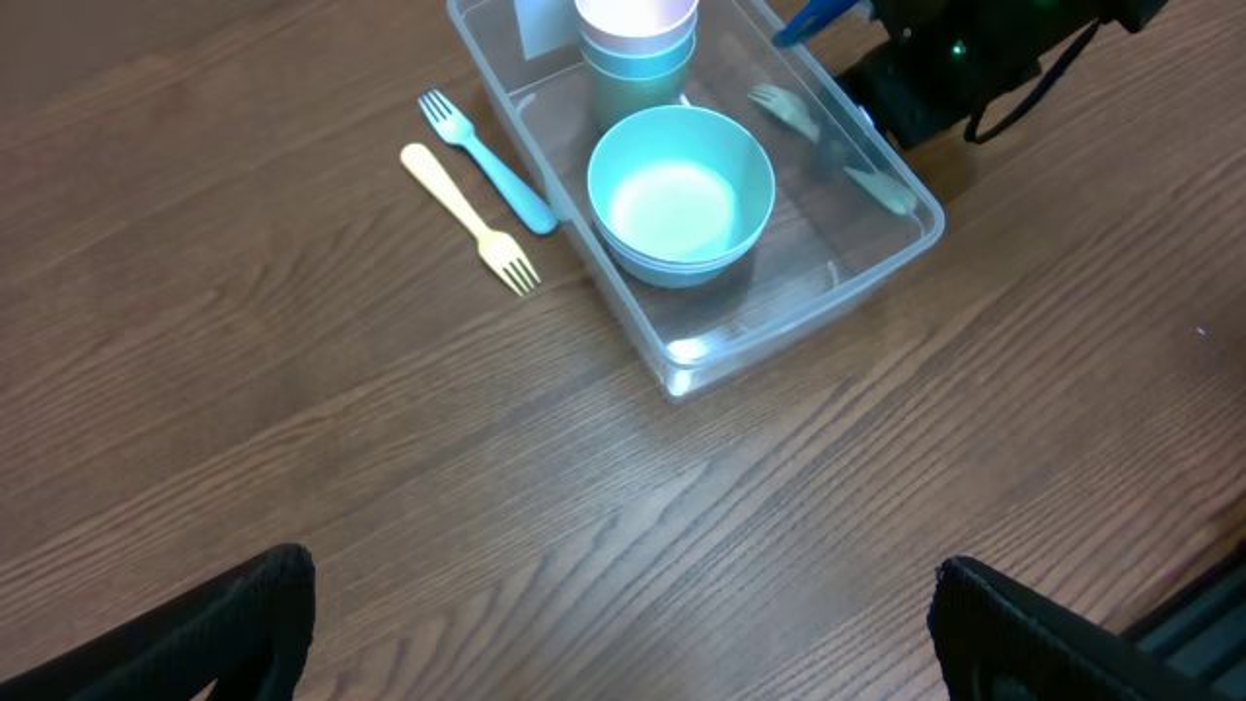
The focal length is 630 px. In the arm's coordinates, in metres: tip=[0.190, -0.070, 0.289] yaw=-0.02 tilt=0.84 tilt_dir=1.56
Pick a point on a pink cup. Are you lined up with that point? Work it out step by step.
Pink cup: at (637, 28)
Spot straight below the gripper: (623, 597)
Offset right in the picture ≈ 0.005 m
Offset up in the picture ≈ 0.317 m
Picture right, in the arm's axes = (cos(yaw), sin(yaw)) = (cos(-0.02), sin(-0.02)) = (1.000, -0.020)
Picture up, in the arm's axes = (-sin(yaw), cos(yaw)) = (0.020, 1.000)
Move = offset right * picture right + offset up * picture up = 0.005 * (1.000, -0.020) + 0.317 * (0.020, 1.000) = (0.011, 0.317) m
Target = tip + move = (0.190, -0.070) + (0.011, 0.317) = (0.201, 0.247) m
Distance to move = sqrt(0.011^2 + 0.317^2) = 0.317 m
Lined up (within 0.02 m)? 0.317 >= 0.02, so no
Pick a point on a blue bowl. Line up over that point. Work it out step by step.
Blue bowl: at (682, 172)
Spot straight below the gripper: (623, 597)
Offset right in the picture ≈ 0.038 m
Offset up in the picture ≈ 0.286 m
Picture right, in the arm's axes = (cos(yaw), sin(yaw)) = (cos(-0.02), sin(-0.02)) = (1.000, -0.020)
Picture up, in the arm's axes = (-sin(yaw), cos(yaw)) = (0.020, 1.000)
Move = offset right * picture right + offset up * picture up = 0.038 * (1.000, -0.020) + 0.286 * (0.020, 1.000) = (0.044, 0.285) m
Target = tip + move = (0.190, -0.070) + (0.044, 0.285) = (0.234, 0.215) m
Distance to move = sqrt(0.044^2 + 0.285^2) = 0.288 m
Lined up to begin with (within 0.02 m)? 0.288 >= 0.02, so no
